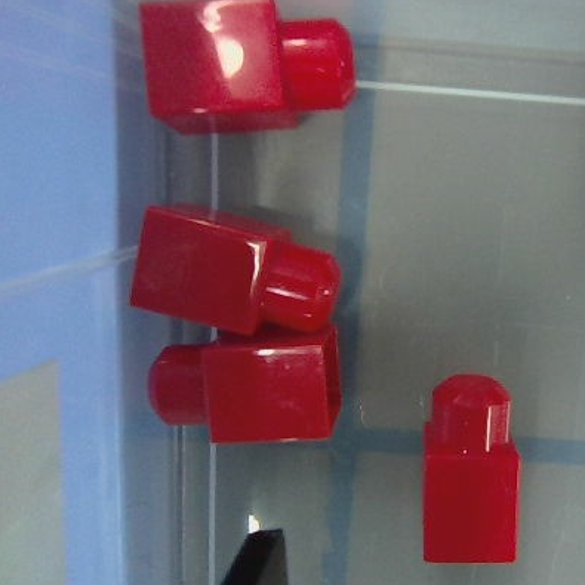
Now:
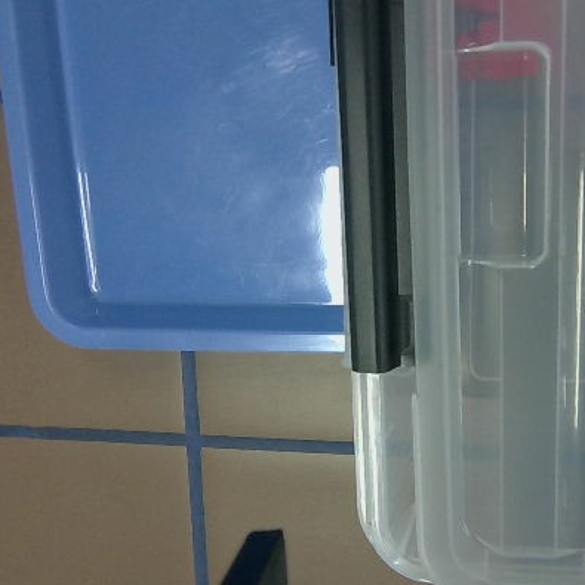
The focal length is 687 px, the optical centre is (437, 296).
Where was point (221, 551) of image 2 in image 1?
out of view
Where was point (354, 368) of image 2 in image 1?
out of view
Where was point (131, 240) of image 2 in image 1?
out of view
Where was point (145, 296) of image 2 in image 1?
out of view
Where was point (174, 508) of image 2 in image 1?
out of view
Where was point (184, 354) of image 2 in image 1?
out of view
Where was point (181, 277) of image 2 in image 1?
out of view
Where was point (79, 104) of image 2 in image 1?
out of view
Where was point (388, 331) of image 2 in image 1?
out of view
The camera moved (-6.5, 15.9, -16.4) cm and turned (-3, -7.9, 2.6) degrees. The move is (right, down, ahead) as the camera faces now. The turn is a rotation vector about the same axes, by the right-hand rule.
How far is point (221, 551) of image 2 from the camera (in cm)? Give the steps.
In image 1: out of view, so can't triangulate
Estimated depth ≈ 51.4 cm
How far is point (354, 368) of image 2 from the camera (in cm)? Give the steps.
In image 1: out of view, so can't triangulate
Estimated depth ≈ 28.3 cm
